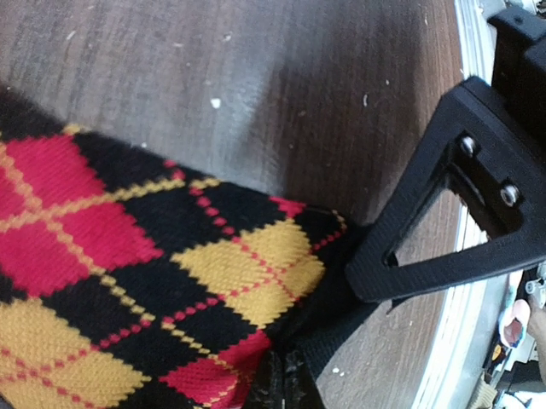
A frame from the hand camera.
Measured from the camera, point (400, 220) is 0.091 m away.
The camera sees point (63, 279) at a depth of 0.051 m.
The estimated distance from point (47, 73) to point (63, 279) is 0.050 m.
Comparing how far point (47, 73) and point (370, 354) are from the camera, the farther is point (370, 354).
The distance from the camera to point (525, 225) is 0.062 m.
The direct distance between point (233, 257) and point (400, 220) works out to 0.056 m.
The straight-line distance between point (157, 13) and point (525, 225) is 0.121 m.
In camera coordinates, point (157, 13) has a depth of 0.062 m.
